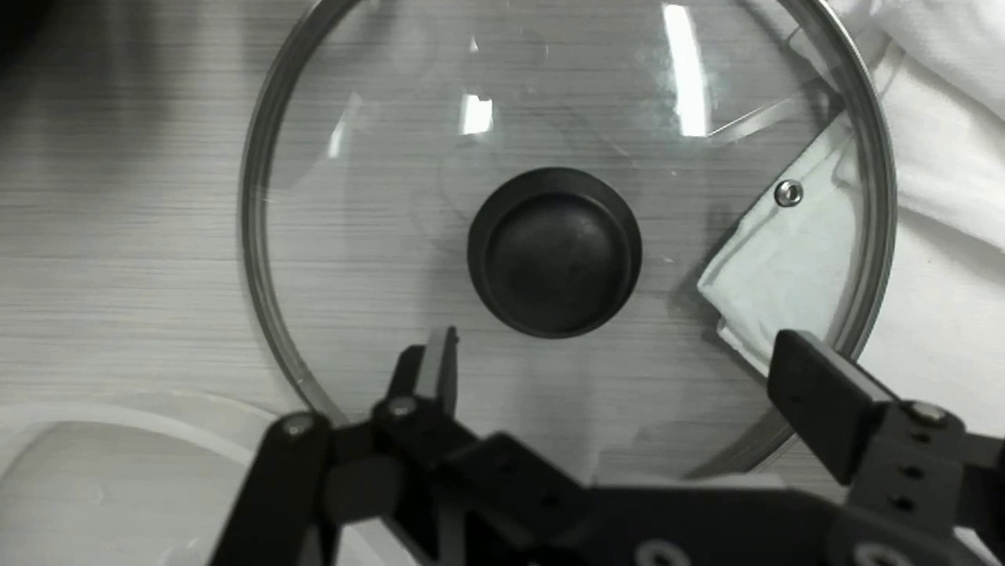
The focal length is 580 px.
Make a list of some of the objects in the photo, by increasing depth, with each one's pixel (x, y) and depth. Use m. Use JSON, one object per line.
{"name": "glass pot lid", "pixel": [554, 184], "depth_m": 0.183}
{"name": "white cloth", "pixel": [936, 334], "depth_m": 0.230}

